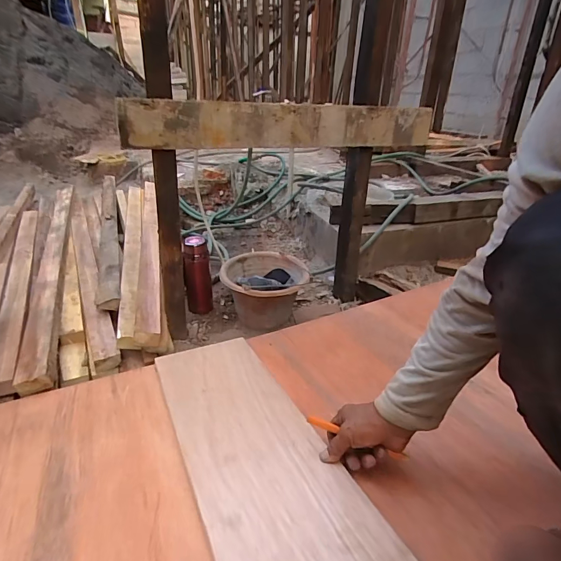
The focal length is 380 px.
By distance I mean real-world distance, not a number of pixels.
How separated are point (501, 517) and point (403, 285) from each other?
2.503 feet

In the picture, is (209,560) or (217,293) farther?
(217,293)

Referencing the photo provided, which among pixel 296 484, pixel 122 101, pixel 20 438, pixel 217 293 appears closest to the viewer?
pixel 296 484

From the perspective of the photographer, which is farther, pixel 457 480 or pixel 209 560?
pixel 457 480

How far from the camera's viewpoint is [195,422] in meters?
0.622

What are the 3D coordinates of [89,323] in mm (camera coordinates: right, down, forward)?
(-475, 106, 956)

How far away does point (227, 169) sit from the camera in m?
2.016

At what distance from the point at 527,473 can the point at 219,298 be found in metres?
0.938

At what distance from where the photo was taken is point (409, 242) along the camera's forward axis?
1392 mm

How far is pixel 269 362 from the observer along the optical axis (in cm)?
77.7

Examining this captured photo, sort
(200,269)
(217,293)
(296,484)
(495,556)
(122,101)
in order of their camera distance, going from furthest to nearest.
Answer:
(217,293)
(200,269)
(122,101)
(296,484)
(495,556)

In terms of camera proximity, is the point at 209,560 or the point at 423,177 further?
the point at 423,177

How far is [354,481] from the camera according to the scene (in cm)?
51.9

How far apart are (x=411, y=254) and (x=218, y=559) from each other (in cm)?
121.2

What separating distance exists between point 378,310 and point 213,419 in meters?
0.521

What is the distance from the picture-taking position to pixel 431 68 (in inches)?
90.96

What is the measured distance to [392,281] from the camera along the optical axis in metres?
1.202

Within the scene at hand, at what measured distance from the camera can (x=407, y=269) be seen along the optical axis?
1.404 meters

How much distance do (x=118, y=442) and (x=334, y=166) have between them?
205.6 centimetres

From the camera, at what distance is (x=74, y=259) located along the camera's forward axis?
1.205 m

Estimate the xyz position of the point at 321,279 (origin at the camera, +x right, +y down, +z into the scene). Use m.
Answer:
(0.142, -0.003, 1.343)

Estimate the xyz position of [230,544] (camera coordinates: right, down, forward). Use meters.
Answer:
(-0.057, 0.298, 0.435)

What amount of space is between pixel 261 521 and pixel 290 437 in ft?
0.480
